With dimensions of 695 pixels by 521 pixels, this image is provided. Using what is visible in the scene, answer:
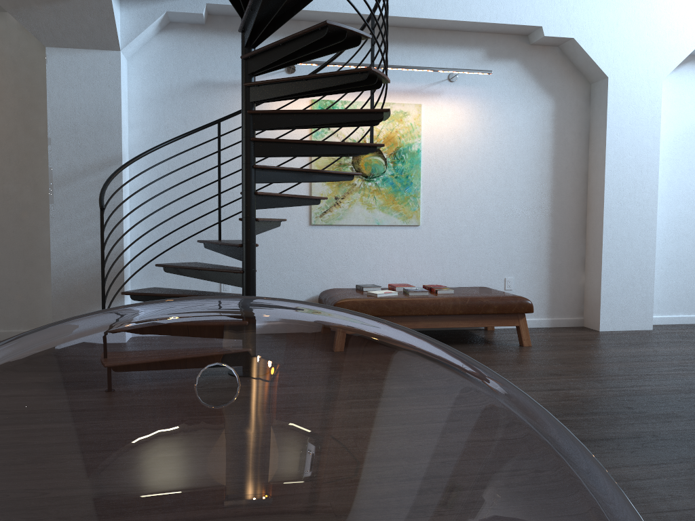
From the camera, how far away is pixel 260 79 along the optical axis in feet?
18.6

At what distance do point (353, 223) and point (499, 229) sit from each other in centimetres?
152

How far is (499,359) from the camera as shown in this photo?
4.81 metres

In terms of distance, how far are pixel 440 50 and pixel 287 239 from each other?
2.41m

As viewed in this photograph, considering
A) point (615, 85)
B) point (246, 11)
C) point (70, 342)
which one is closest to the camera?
point (70, 342)

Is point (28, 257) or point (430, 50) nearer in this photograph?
point (28, 257)

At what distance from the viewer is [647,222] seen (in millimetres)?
6134

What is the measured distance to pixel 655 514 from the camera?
7.42 feet

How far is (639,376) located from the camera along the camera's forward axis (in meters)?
4.30

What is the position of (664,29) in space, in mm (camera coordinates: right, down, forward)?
(3181, -2317, 6033)

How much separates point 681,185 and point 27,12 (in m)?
6.51

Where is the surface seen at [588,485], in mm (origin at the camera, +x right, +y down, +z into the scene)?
(167, 155, 416)

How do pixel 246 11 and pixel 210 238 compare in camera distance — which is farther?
pixel 210 238

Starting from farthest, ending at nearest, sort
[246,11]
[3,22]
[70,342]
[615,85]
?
[615,85]
[3,22]
[246,11]
[70,342]

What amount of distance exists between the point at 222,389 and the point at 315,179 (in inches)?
67.6

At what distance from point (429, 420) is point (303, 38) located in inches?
137

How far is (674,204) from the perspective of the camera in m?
6.51

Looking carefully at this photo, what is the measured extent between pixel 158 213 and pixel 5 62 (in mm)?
1830

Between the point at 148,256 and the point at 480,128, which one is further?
the point at 480,128

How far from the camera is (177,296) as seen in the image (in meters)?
4.39

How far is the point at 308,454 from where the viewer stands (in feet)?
1.77

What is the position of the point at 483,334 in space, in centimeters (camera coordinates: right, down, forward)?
(134, 72, 592)

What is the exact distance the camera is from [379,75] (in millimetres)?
3838
